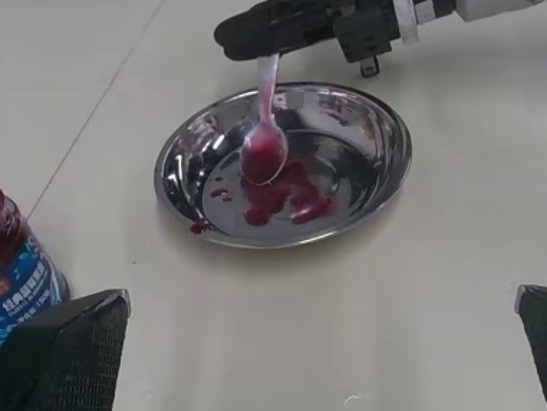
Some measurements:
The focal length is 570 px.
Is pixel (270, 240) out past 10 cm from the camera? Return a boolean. true
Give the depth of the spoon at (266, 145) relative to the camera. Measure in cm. 32.1 cm
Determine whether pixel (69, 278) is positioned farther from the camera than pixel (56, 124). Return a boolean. false
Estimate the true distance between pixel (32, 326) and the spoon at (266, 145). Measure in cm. 24.9 cm
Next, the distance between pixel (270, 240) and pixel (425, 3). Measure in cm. 16.4 cm
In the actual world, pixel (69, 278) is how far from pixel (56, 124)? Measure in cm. 15.9 cm
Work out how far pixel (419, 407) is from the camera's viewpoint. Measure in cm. 21.6 cm
